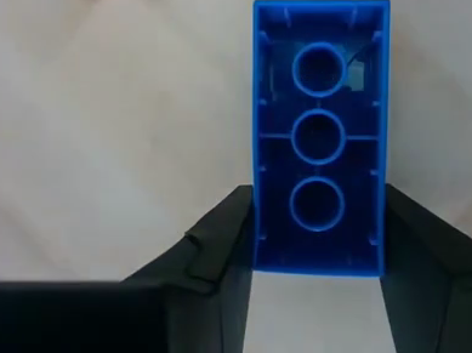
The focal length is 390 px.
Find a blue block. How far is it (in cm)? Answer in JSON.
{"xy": [316, 90], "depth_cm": 9.3}
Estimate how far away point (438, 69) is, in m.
0.117
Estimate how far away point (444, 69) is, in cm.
11.7
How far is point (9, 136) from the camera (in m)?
0.129
